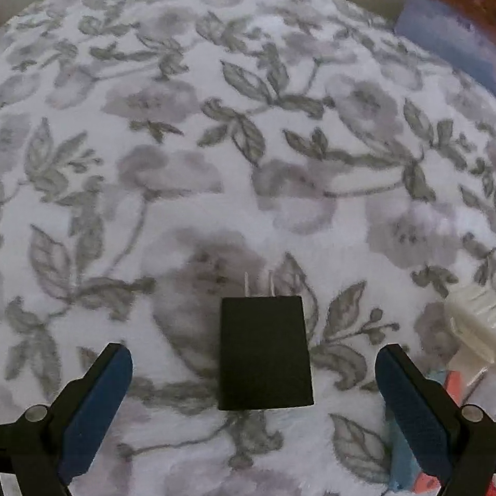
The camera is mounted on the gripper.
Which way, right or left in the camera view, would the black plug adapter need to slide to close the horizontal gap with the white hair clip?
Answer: right
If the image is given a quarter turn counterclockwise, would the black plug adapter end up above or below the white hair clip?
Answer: below
